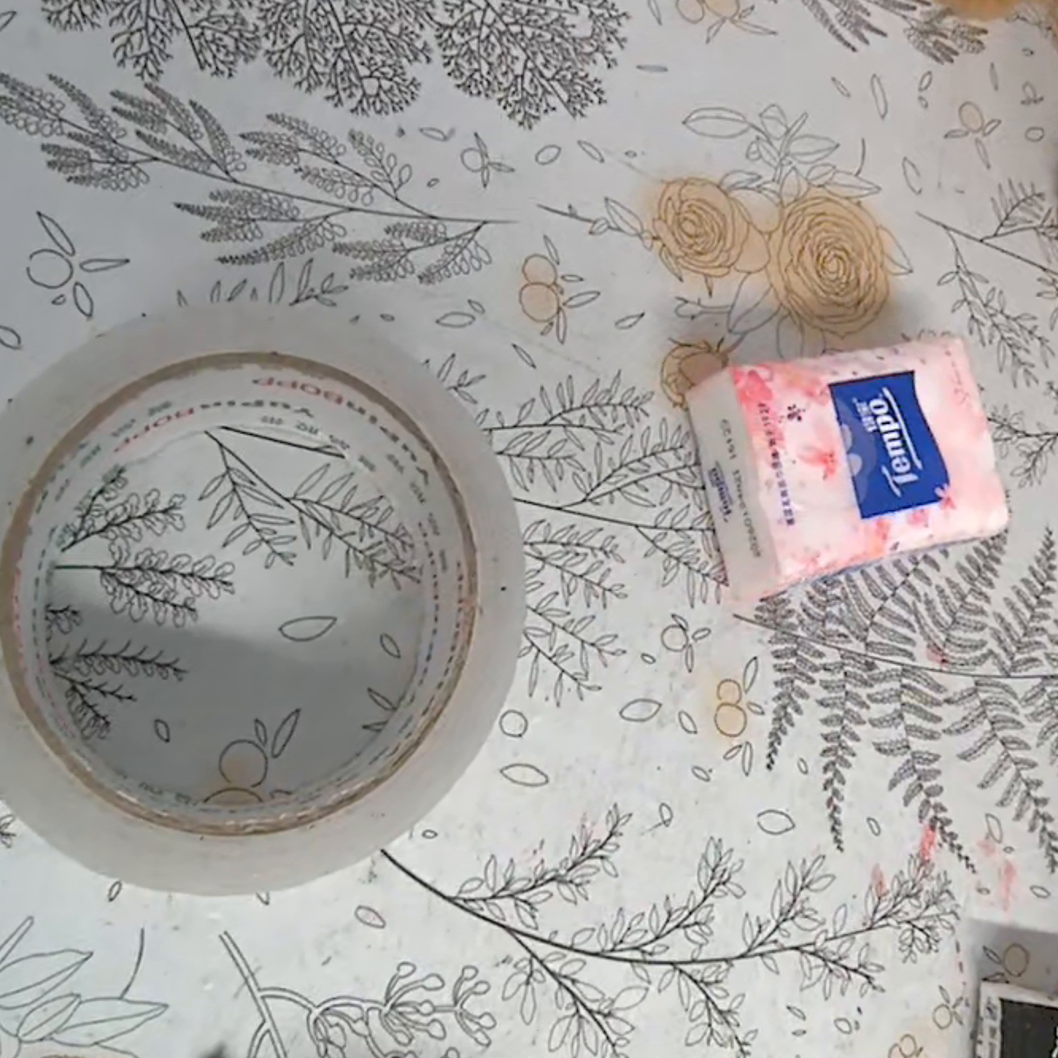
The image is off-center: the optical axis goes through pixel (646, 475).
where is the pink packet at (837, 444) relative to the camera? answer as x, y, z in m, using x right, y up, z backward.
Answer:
(0.041, 0.011, -0.263)
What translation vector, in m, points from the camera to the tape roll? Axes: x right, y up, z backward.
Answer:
(-0.096, -0.010, -0.230)
